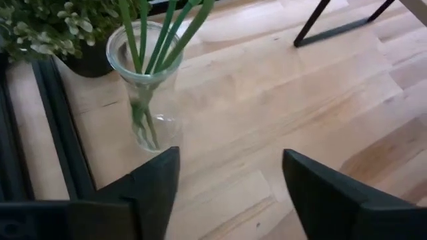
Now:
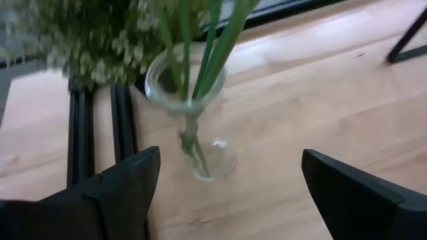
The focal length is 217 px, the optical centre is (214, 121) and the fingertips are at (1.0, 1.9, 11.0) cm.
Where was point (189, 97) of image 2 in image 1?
[143, 71]
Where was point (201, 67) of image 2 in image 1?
[158, 42]
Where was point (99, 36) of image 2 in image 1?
[37, 3]
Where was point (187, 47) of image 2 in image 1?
[145, 22]
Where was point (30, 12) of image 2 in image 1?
out of view
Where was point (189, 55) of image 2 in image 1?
[146, 30]
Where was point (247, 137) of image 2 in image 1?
[190, 109]
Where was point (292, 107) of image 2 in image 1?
[226, 82]
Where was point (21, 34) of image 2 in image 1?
out of view
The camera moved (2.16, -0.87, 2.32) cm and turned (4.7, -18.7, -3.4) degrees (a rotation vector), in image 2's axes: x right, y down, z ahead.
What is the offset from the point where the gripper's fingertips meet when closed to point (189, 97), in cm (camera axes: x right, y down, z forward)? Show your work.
Match in image 1: (143, 71)
Lens distortion: small
Without the rotation = (143, 71) rotated by (-4.7, 18.7, 3.4) degrees = (219, 90)
Shift in x = 219 − 189 = 30 px
Pixels from centre = 219 − 214 = 5 px
Depth = (focal length × move right − pixels from centre × move ahead) ÷ shift = (217 × 2.16 − 5 × 2.32) ÷ 30 = (468.72 − 11.6) ÷ 30 = 457.12 ÷ 30 = 15.2 cm
Right of the camera = (x − centre x) × depth ÷ focal length = (189 − 214) × 15.2 ÷ 217 = -1.8 cm
Down from the camera = (y − centre y) × depth ÷ focal length = (97 − 121) × 15.2 ÷ 217 = -1.7 cm
Offset = (right, down, depth) − fingertips = (-1.8, -1.7, 15.2) − (1.0, 1.9, 11.0) = (-2.8, -3.6, 4.2) cm
If I closed now, would that point be between the fingertips? no
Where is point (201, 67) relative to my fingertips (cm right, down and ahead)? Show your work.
Match in image 1: (158, 42)
Lens distortion: small
Without the rotation = (158, 42) rotated by (-4.7, 18.7, 3.4) degrees = (235, 63)
Shift in x = 235 − 201 = 34 px
Pixels from centre = 235 − 214 = 21 px
Depth = (focal length × move right − pixels from centre × move ahead) ÷ shift = (217 × 2.16 − 21 × 2.32) ÷ 34 = (468.72 − 48.72) ÷ 34 = 420 ÷ 34 = 12.4 cm
Right of the camera = (x − centre x) × depth ÷ focal length = (201 − 214) × 12.4 ÷ 217 = -0.7 cm
Down from the camera = (y − centre y) × depth ÷ focal length = (67 − 121) × 12.4 ÷ 217 = -3.1 cm
Offset = (right, down, depth) − fingertips = (-0.7, -3.1, 12.4) − (1.0, 1.9, 11.0) = (-1.7, -5.0, 1.4) cm
If I closed now, would that point be between the fingertips? no
